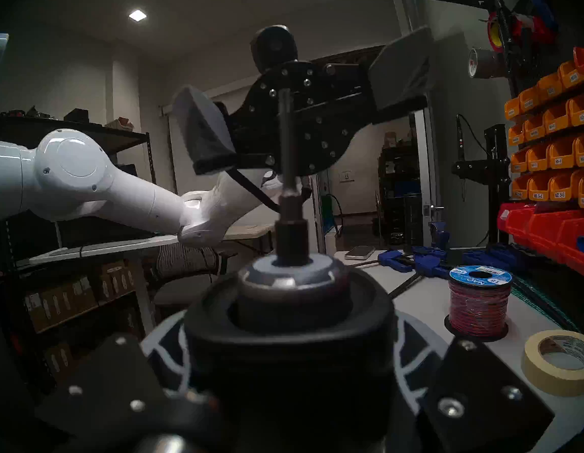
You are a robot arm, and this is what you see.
> Would the spot at (210,273) be more than 4 m from the camera in this shot?
no
> Please compare the spot at (80,342) and the spot at (221,65) and say which is nearer to the camera. Answer in a sentence.
Out of the spot at (80,342) and the spot at (221,65), closest to the camera is the spot at (80,342).
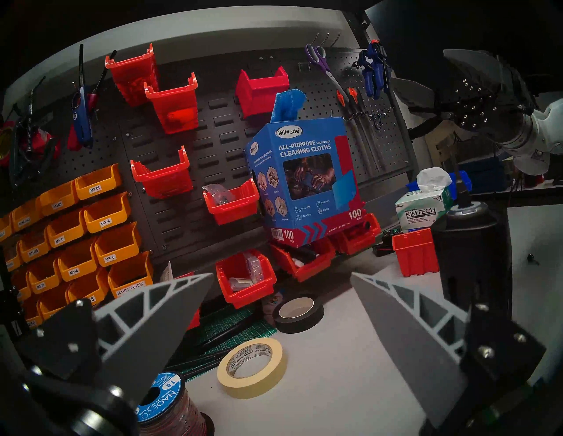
> Would the spot at (399,327) be more than 0.04 m from the camera in this shot?
yes
> Please compare the spot at (145,288) and the spot at (146,103) and say which is nearer to the camera. Answer in a sentence.
Out of the spot at (145,288) and the spot at (146,103), closest to the camera is the spot at (145,288).
